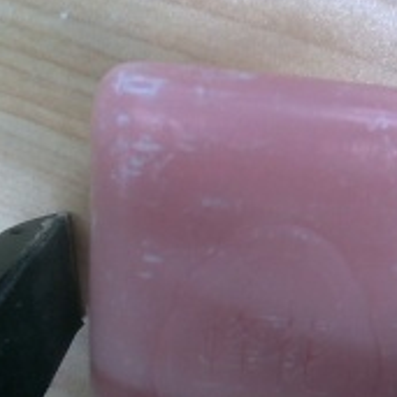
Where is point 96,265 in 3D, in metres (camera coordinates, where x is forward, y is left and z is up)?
(0.064, 0.012, -0.008)

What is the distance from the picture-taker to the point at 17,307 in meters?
0.07

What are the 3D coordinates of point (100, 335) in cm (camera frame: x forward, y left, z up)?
(6.5, 1.2, -1.8)

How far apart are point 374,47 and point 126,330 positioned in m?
0.06

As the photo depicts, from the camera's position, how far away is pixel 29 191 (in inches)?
3.78

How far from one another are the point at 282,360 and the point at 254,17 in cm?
5.5

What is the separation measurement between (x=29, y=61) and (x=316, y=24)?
0.161ft

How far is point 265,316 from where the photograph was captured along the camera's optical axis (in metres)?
0.06

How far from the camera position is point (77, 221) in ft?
0.32

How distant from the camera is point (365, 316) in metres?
0.06

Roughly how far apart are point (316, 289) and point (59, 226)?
4.8 cm

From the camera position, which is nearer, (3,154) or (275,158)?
(275,158)

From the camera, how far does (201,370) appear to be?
0.06 m

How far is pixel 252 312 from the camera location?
6.0 cm

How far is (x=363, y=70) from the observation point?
8.5cm

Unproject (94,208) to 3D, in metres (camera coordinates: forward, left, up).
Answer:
(0.062, 0.012, -0.001)

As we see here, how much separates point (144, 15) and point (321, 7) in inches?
1.15

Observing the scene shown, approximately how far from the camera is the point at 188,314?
0.06 metres

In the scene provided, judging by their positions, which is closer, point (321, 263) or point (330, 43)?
point (321, 263)
